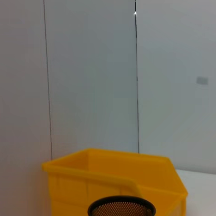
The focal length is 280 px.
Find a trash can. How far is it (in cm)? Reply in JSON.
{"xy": [121, 208], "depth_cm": 38.1}
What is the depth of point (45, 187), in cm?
53.5
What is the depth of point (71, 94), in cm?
59.7
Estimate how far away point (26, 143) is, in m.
0.491
